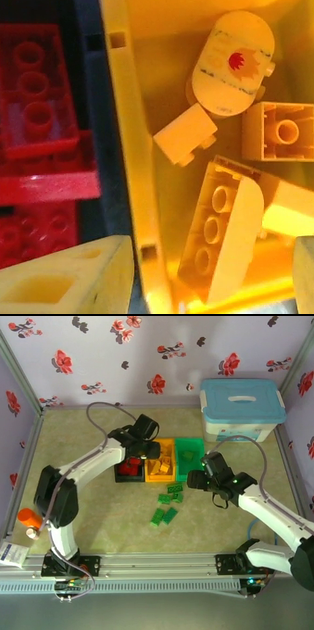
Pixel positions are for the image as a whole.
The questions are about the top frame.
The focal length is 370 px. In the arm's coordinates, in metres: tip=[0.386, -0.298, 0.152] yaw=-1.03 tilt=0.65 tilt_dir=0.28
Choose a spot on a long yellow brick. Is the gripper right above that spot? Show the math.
Long yellow brick: pixel (217, 229)
Going straight down, the gripper lands at: (171, 190)
Offset right in the image: about 0.019 m
Offset up in the image: about -0.015 m
Image right, in the arm's axes = (cos(yaw), sin(yaw)) = (cos(-1.03), sin(-1.03)) = (0.515, -0.857)
Image up, in the arm's axes = (-sin(yaw), cos(yaw)) = (0.857, 0.515)
Move = offset right * image right + offset up * image up = 0.019 * (0.515, -0.857) + (-0.015) * (0.857, 0.515) = (-0.003, -0.024) m
Target = tip + move = (0.386, -0.298) + (-0.003, -0.024) = (0.383, -0.322) m
Distance to move = sqrt((-0.003)^2 + (-0.024)^2) = 0.024 m
Lined up (within 0.02 m)? 0.024 >= 0.02, so no
